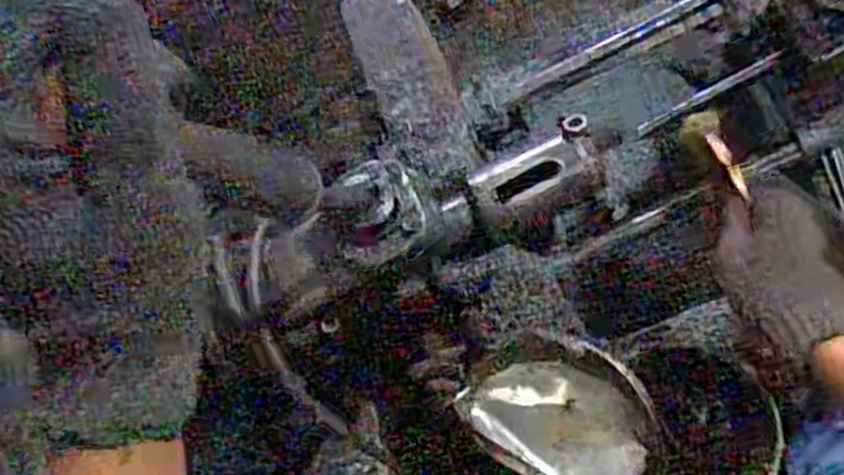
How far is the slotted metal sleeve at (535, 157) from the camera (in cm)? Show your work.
Edges: (471, 218), (593, 139)
Physical size ≈ 10.9 cm
Size in pixels = √((593 − 471)² + (218 − 139)²) = 145 px
Focal length ≈ 810 px
Distance = focal length × physical size ÷ size in pixels = 810 × 10.9 ÷ 145 = 60.9 cm
